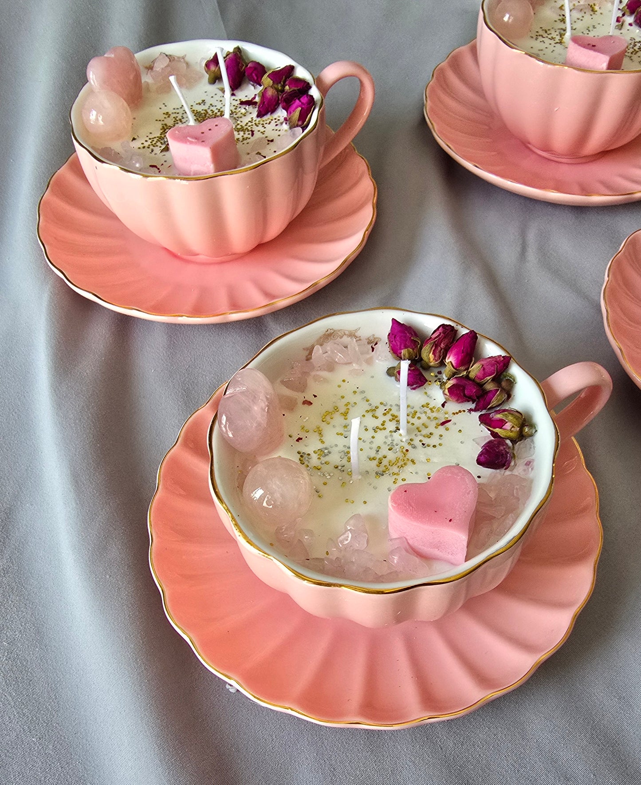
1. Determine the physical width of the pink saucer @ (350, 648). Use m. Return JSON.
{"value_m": 0.129}
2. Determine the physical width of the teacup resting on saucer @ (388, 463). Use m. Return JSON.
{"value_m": 0.101}
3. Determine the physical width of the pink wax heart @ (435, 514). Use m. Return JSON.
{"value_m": 0.026}
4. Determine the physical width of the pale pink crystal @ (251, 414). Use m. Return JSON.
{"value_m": 0.020}
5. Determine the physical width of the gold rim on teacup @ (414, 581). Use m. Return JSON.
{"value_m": 0.100}
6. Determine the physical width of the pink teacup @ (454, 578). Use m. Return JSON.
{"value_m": 0.096}
